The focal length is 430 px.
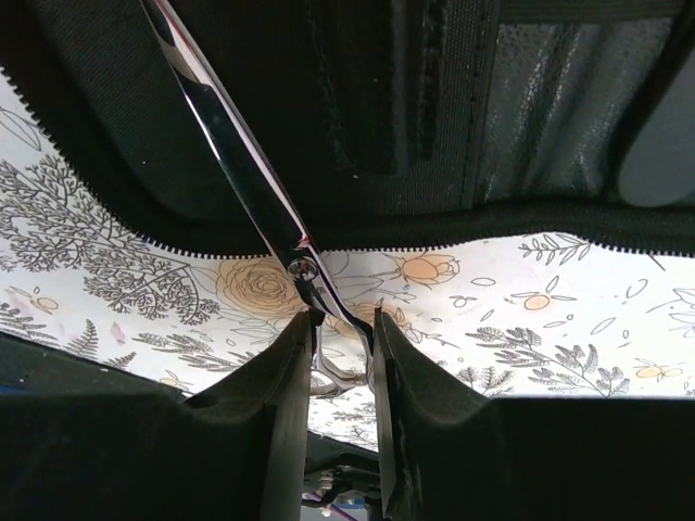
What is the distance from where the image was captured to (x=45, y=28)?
78 mm

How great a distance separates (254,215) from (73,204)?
6.1cm

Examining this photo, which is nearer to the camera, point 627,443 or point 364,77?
point 627,443

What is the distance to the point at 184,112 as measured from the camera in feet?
0.302

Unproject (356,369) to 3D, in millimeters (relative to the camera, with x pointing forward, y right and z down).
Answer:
(181, 4, 44)

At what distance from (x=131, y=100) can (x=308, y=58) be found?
39 mm

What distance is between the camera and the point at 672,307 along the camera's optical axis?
0.519 feet

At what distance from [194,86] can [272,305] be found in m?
0.094

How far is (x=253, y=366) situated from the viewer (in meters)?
0.093

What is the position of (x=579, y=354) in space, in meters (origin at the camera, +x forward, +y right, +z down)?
(0.186, 0.102, 0.039)

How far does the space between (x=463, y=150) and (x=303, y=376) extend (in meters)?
0.068

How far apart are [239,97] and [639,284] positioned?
144mm

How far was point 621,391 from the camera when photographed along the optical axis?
214mm

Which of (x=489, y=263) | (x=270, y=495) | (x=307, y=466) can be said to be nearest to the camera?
(x=270, y=495)

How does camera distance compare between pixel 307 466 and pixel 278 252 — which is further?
pixel 307 466

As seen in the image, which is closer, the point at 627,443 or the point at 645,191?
the point at 627,443

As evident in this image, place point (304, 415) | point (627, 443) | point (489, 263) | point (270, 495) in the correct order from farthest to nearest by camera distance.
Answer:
point (489, 263)
point (304, 415)
point (270, 495)
point (627, 443)

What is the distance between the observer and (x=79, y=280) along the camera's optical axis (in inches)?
6.05

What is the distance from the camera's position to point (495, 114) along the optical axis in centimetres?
9.3

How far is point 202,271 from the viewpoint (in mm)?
148

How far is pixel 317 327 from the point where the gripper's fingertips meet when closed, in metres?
0.010

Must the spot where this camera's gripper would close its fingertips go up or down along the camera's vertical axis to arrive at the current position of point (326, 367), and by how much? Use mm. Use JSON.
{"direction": "down", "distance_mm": 20}

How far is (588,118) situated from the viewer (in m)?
0.093

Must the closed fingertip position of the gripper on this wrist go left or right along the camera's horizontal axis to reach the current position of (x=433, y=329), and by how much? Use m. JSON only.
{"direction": "right", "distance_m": 0.036}

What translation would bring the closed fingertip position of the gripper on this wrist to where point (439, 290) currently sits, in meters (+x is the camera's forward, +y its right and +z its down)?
(0.004, 0.034, -0.010)

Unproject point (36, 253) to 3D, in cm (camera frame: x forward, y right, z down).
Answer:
(14.3, -10.5, -0.4)
